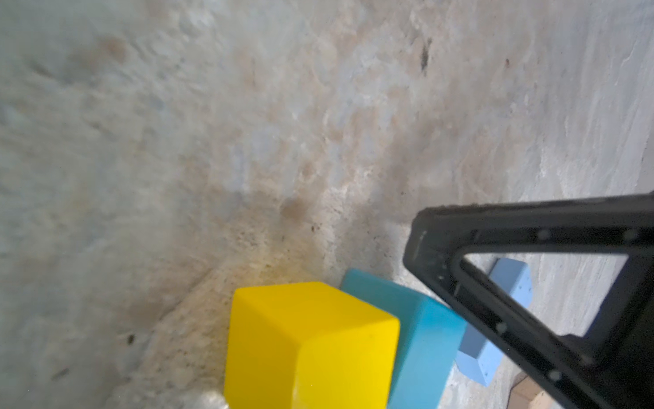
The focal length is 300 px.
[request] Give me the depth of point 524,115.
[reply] Roughly 17.6 cm.
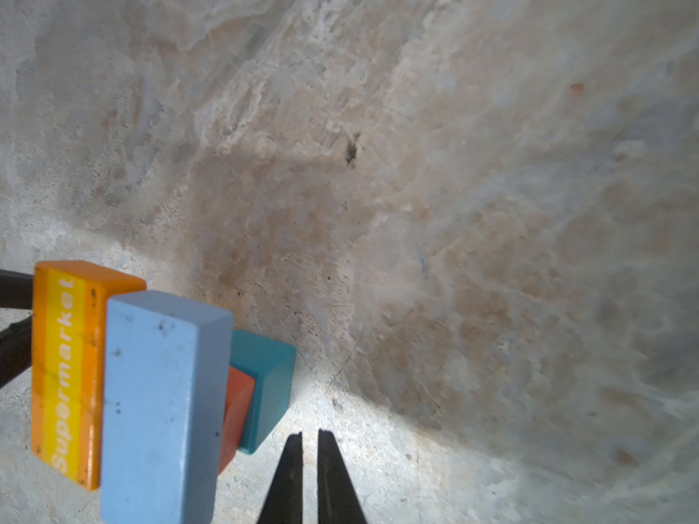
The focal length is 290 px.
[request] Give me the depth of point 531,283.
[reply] Roughly 10.2 cm.
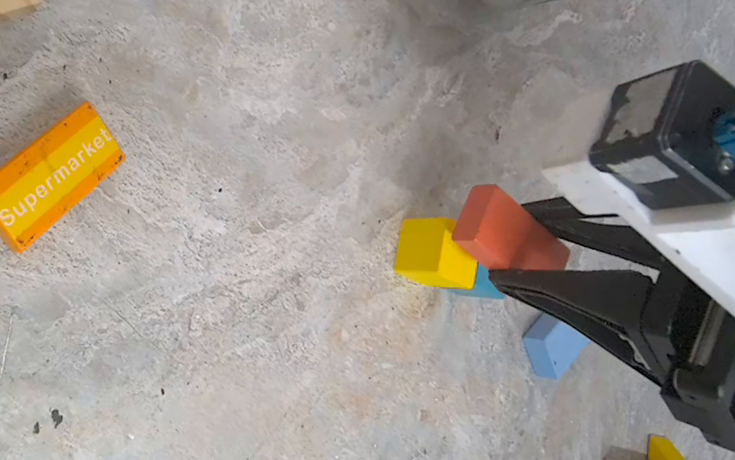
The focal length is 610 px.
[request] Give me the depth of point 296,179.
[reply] Roughly 32.1 cm.
